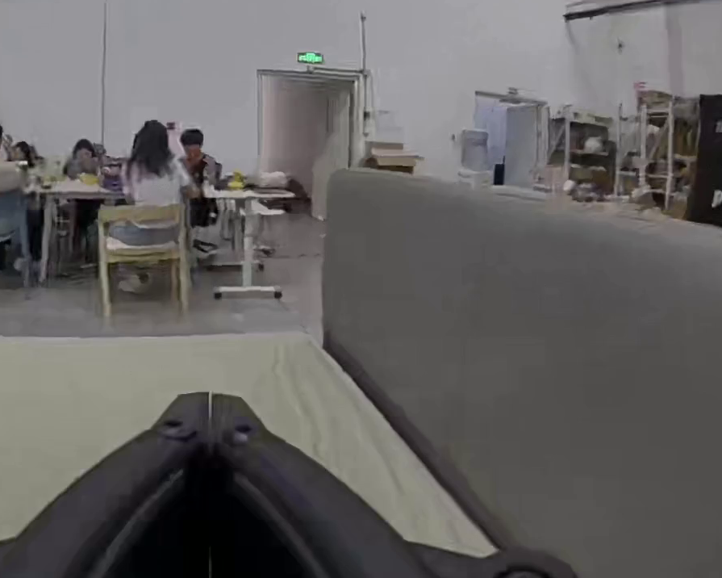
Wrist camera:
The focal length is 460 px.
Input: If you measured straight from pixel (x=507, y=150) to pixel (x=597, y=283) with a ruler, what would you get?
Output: 30.5 feet.
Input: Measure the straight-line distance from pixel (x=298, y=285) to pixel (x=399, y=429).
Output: 9.4 feet.
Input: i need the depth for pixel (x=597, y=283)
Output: 1.7 feet.
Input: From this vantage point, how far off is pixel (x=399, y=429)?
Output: 3.2 feet.
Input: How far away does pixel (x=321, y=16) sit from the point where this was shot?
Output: 18.6 feet.
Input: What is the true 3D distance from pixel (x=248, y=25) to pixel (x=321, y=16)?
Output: 3.5 feet.
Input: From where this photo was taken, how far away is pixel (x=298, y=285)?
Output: 12.3 feet.
